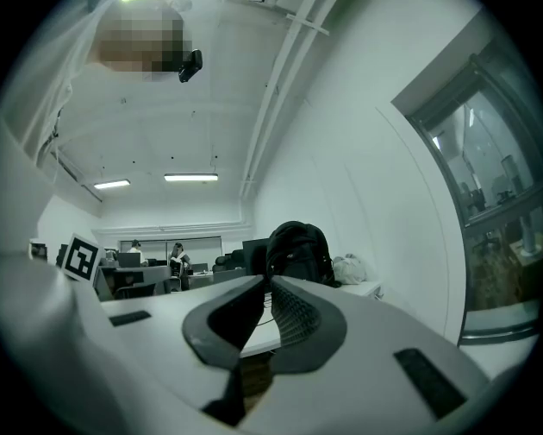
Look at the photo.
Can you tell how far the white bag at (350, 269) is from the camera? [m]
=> 0.814 m
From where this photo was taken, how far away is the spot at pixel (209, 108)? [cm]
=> 163.2 cm
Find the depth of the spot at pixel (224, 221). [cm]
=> 384.1 cm
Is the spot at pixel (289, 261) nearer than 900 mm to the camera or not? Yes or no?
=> yes
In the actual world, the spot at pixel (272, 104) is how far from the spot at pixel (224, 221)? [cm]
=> 327.2 cm
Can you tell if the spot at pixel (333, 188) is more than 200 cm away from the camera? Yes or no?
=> no
